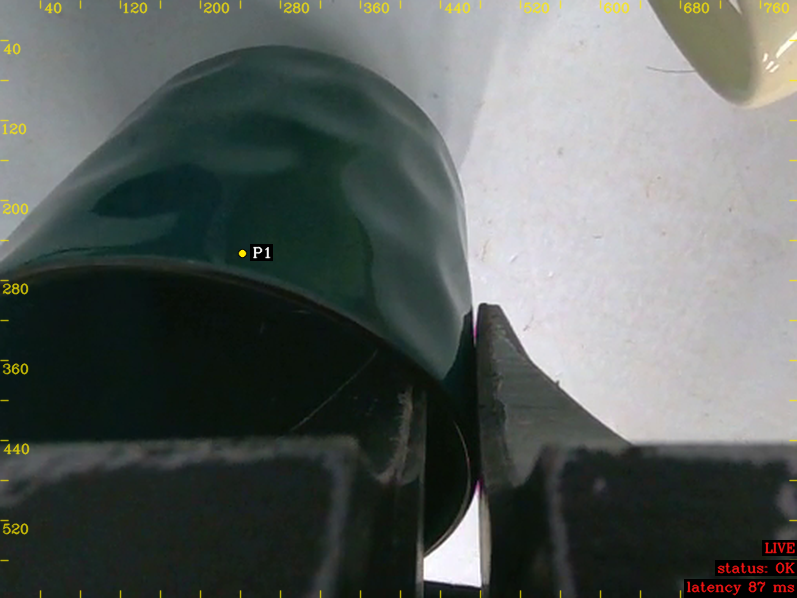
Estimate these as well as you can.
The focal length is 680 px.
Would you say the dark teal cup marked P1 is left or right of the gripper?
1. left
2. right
1
